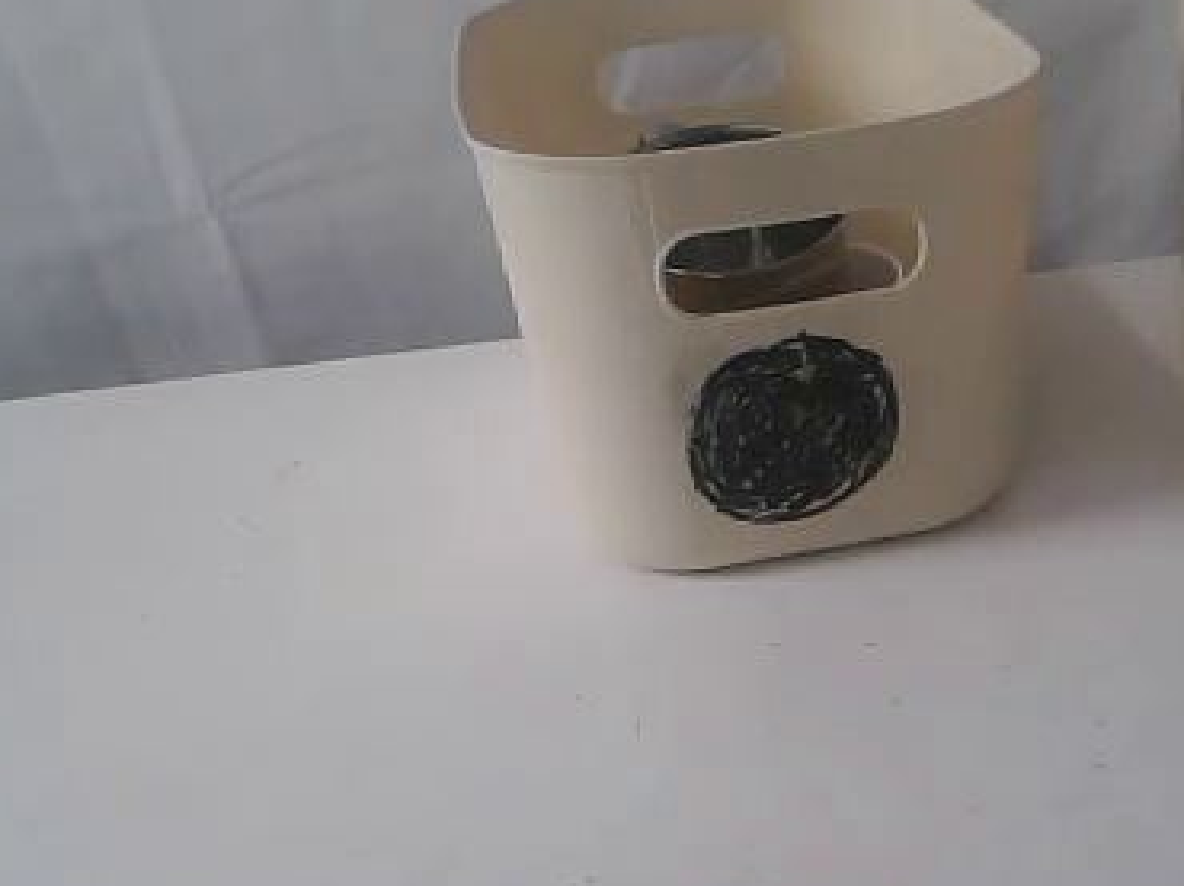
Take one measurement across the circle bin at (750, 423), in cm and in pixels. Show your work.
Actual span ≈ 15.8 cm
Opposite edges: (515, 297), (1028, 223)
Span in pixels = sqrt((1028 - 515)^2 + (297 - 223)^2) = 518 px
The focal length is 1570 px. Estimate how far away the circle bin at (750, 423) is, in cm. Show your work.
Depth = focal length * actual span / span in pixels = 1570 * 15.8 / 518 = 47.9 cm
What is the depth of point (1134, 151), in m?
0.763
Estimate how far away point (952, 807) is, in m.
0.413
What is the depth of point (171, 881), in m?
0.417
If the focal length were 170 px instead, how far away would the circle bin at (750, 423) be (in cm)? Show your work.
Depth = focal length * actual span / span in pixels = 170 * 15.8 / 518 = 5.2 cm
